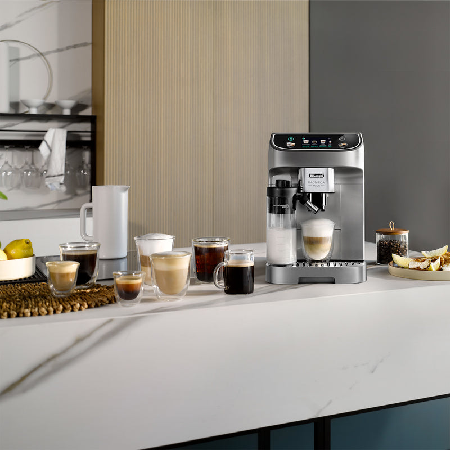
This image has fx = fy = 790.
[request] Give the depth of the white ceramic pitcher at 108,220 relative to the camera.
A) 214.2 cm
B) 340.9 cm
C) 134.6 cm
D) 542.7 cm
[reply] A
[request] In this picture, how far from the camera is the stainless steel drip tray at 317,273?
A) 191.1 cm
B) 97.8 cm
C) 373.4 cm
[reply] A
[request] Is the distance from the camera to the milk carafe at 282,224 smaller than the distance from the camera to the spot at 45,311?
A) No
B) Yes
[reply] A
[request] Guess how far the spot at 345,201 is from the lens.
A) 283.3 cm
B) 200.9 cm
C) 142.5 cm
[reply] B
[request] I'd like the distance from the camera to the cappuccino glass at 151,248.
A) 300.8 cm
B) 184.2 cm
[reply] B
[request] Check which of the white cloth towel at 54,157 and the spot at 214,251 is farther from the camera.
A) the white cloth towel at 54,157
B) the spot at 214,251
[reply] A
